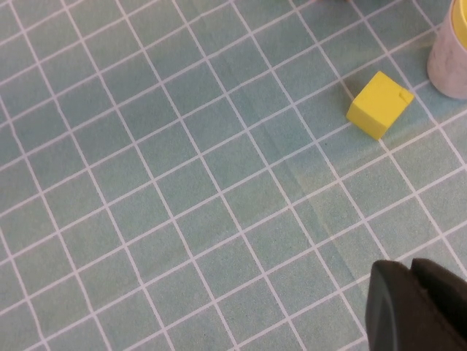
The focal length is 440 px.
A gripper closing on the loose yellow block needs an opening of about 0.047 metres.
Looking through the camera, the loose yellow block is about 0.357 metres away.
